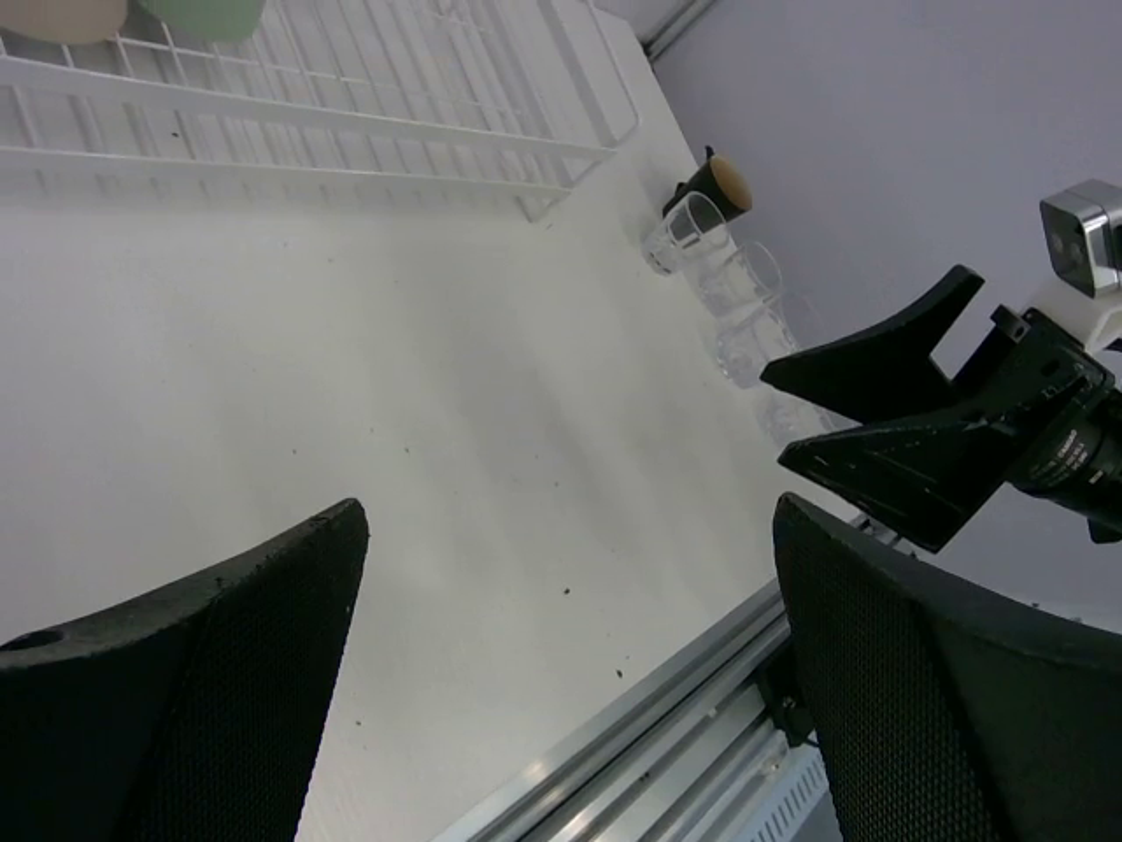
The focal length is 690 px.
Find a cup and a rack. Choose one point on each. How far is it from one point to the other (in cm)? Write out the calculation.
Cup: pixel (691, 232), depth ≈ 70.7 cm
Rack: pixel (449, 97), depth ≈ 59.4 cm
Gap in the image plane ≈ 24.6 cm
Depth gap = 70.7 - 59.4 = 11.3 cm
Distance = √(gap in the image plane² + depth gap²) = √(24.6² + 11.3²) = 27.1 cm
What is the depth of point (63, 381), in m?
0.325
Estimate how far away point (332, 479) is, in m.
0.396
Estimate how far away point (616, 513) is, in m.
0.540
